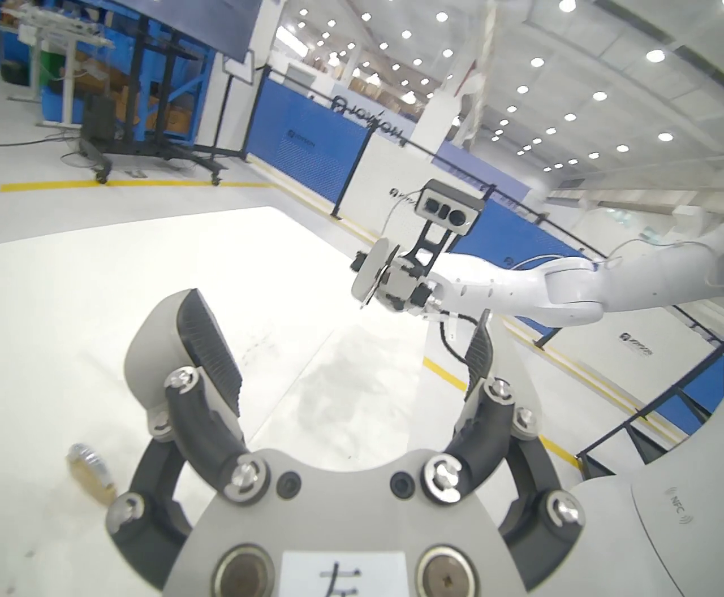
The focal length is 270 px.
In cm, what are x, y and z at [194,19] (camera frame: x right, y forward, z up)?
(-117.6, 182.0, 208.6)

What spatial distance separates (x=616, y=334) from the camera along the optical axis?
117.09 inches

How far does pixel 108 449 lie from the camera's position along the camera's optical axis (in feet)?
0.730

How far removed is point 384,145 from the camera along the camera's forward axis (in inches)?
127.21

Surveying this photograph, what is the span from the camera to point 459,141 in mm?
5465

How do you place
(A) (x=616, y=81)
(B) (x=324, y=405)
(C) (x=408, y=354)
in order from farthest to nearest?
(A) (x=616, y=81)
(C) (x=408, y=354)
(B) (x=324, y=405)

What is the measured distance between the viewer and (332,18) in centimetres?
455.3

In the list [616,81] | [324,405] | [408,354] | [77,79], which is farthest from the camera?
[616,81]

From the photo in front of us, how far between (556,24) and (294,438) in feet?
18.824

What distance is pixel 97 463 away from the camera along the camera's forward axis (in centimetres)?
17.1

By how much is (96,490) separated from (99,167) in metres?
2.749

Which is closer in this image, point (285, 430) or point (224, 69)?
point (285, 430)

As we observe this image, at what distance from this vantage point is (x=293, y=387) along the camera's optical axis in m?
0.372

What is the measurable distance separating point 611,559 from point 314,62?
22.079 feet

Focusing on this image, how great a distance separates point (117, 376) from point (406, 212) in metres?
3.512

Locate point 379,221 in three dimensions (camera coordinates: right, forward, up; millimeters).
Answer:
(358, 3597, 1042)

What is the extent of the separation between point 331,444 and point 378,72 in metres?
7.127

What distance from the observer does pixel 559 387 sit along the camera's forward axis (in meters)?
2.686

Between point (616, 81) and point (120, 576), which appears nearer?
point (120, 576)

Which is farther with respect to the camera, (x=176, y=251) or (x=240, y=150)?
(x=240, y=150)

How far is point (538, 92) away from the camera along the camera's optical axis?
453.5 centimetres

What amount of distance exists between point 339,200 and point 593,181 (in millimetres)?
5316

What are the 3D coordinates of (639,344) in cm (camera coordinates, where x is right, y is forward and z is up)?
(333.5, 291.3, -52.6)
